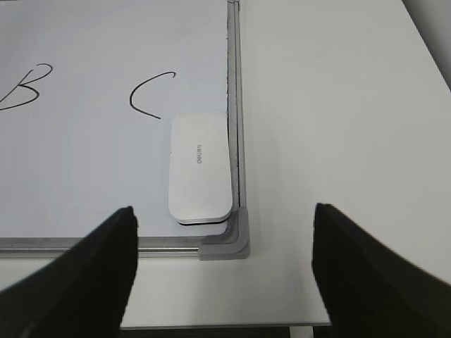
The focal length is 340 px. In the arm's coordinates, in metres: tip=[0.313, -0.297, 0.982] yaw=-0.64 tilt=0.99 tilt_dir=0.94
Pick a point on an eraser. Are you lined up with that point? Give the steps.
Eraser: pixel (201, 170)
Going straight down, the gripper lands at: (221, 316)
Error right in the picture ~ -0.021 m
Error up in the picture ~ 0.144 m
Picture right, in the arm's axes = (cos(yaw), sin(yaw)) = (cos(-0.64), sin(-0.64)) = (0.802, -0.597)
Picture up, in the arm's axes = (-sin(yaw), cos(yaw)) = (0.597, 0.802)
Move = error right * picture right + error up * picture up = -0.021 * (0.802, -0.597) + 0.144 * (0.597, 0.802) = (0.069, 0.128) m
Goal = tip + move = (0.313, -0.297) + (0.069, 0.128) = (0.382, -0.169) m
Length of the move = sqrt(0.069**2 + 0.128**2) = 0.145 m
Lined up (within 0.02 m)? 0.145 >= 0.02, so no
